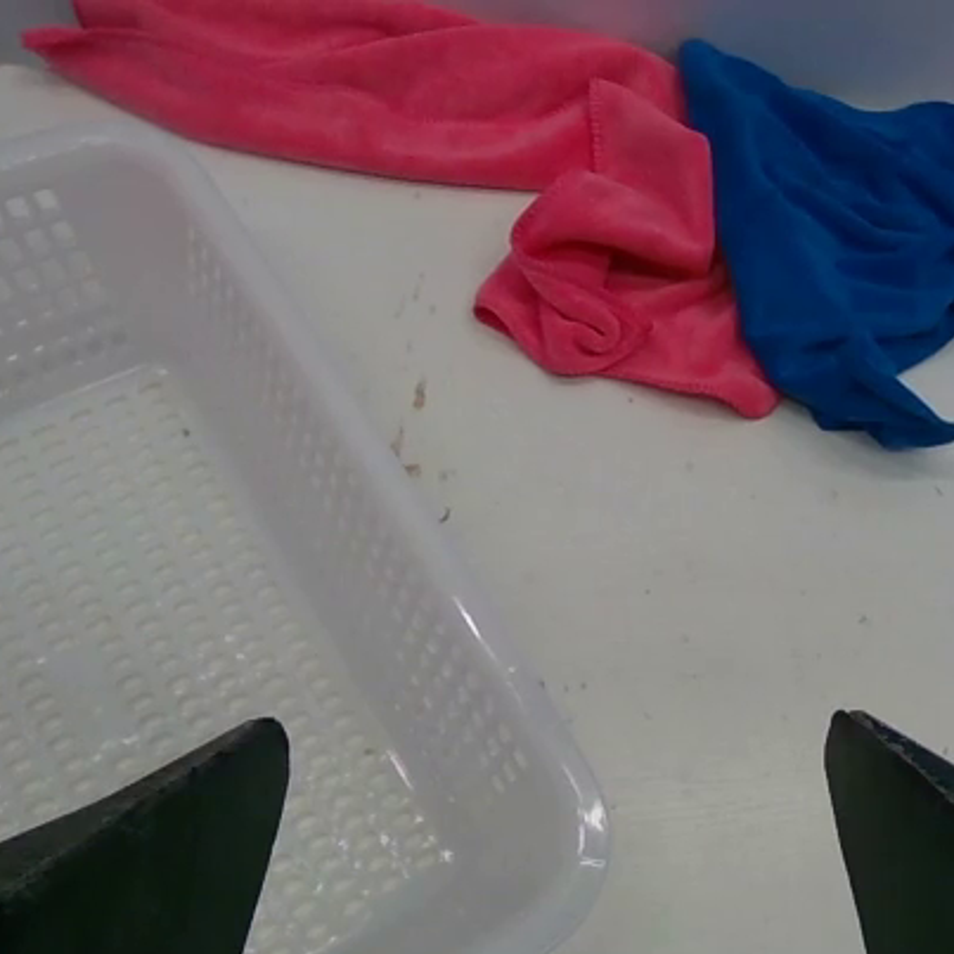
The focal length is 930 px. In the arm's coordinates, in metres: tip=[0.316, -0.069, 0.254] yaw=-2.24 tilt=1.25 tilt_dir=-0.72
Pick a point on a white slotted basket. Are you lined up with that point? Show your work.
White slotted basket: pixel (133, 533)
Where the gripper would land if lowered vertically: (492, 867)
Error right in the image ≈ -0.157 m
Error up in the image ≈ 0.136 m
Image right, in the arm's axes = (cos(yaw), sin(yaw)) = (cos(-2.24), sin(-2.24)) = (-0.620, -0.784)
Image up, in the arm's axes = (-sin(yaw), cos(yaw)) = (0.784, -0.620)
Move = error right × image right + error up × image up = -0.157 × (-0.620, -0.784) + 0.136 × (0.784, -0.620) = (0.204, 0.039) m
Target = tip + move = (0.316, -0.069) + (0.204, 0.039) = (0.520, -0.030) m
Distance to move = √(0.204² + 0.039²) = 0.208 m
Lined up (within 0.02 m)? 0.208 ≥ 0.02, so no
